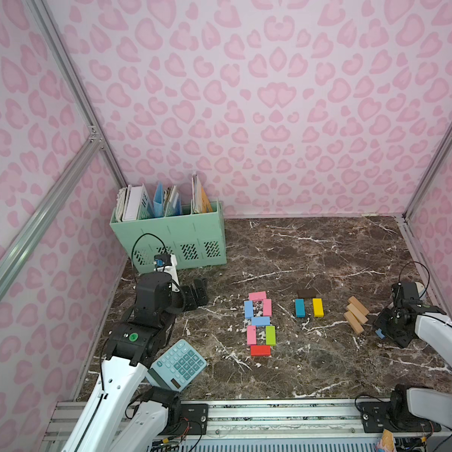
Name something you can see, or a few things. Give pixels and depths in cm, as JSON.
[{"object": "teal calculator", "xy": [177, 367], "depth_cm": 82.0}, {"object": "red block", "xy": [258, 350], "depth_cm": 86.7}, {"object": "green block", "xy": [270, 331], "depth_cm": 90.3}, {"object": "dark brown block", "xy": [303, 293], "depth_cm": 99.3}, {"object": "mint green file organizer", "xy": [197, 239], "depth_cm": 95.4}]
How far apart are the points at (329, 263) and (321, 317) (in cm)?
23.0
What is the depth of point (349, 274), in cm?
104.7
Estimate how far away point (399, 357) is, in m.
0.858
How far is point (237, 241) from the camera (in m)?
1.158
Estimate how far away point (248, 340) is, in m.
0.885
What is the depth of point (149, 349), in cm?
50.0
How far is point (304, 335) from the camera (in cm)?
90.1
